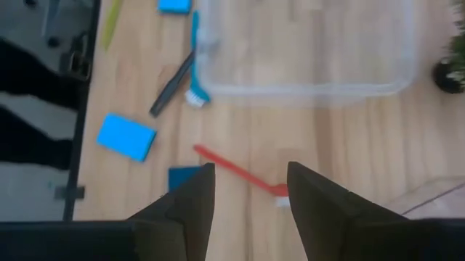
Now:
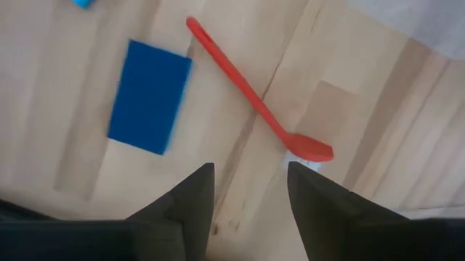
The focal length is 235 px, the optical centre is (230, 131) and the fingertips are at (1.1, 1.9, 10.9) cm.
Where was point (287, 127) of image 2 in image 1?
[271, 183]
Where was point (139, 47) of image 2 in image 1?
[174, 169]
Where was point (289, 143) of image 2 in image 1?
[276, 192]
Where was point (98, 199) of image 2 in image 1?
out of view
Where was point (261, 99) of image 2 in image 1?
[248, 173]
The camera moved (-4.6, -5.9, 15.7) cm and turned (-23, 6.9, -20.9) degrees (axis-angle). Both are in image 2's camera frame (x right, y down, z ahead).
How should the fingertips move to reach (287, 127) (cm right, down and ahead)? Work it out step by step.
In image 1: (271, 183)
Lens distortion: small
With the camera's turn undone = (271, 183) rotated by (23, -6.9, 20.9) degrees = (238, 95)
Parallax in x = 238 - 287 = -49 px
Pixels from centre = 238 - 230 = 8 px
Depth = (focal length * move right - pixels from centre * move ahead) / parallax = (235 * (-4.6) - 8 * 15.7) / (-49) = (-1081 - 125.6) / (-49) = -1206.6 / (-49) = 24.6 cm
Right of the camera = (x - centre x) * depth / focal length = (287 - 230) * 24.6 / 235 = 6.0 cm
Down from the camera = (y - centre y) * depth / focal length = (127 - 131) * 24.6 / 235 = -0.4 cm
Offset = (right, down, depth) - fingertips = (6.0, -0.4, 24.6) - (1.1, 1.9, 10.9) = (4.9, -2.3, 13.7) cm
Between the fingers? no
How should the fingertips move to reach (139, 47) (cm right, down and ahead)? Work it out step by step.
In image 1: (174, 169)
Lens distortion: small
With the camera's turn undone = (174, 169) rotated by (23, -6.9, 20.9) degrees = (148, 45)
Parallax in x = 148 - 139 = 9 px, too small to triangulate
Depth by eye ≈ 22.7 cm
Right of the camera = (x - centre x) * depth / focal length = (139 - 230) * 22.7 / 235 = -8.8 cm
Down from the camera = (y - centre y) * depth / focal length = (47 - 131) * 22.7 / 235 = -8.1 cm
Offset = (right, down, depth) - fingertips = (-8.8, -8.1, 22.7) - (1.1, 1.9, 10.9) = (-9.9, -10.0, 11.8) cm
Between the fingers? no
